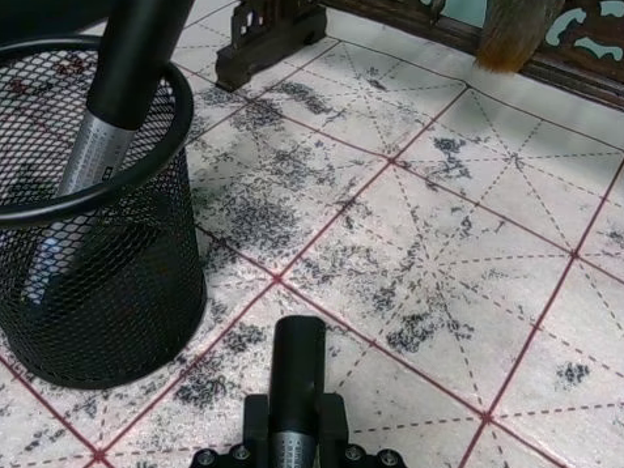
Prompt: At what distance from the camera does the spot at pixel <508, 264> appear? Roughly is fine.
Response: 25 cm

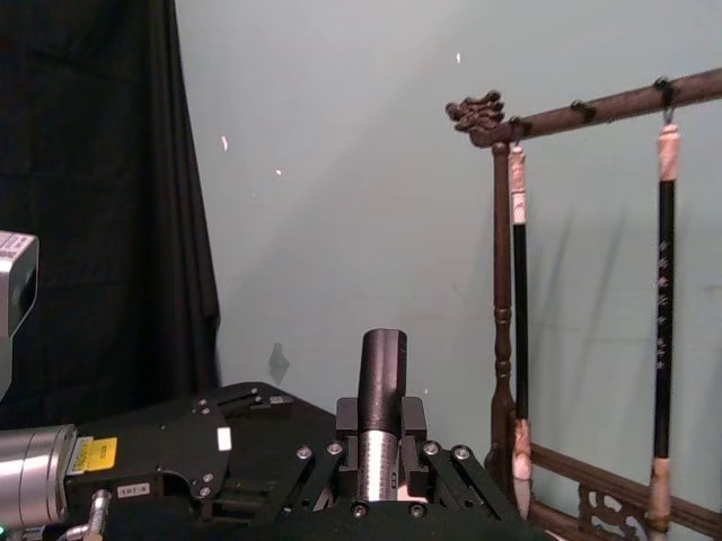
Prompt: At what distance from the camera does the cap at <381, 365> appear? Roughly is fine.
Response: 17 cm

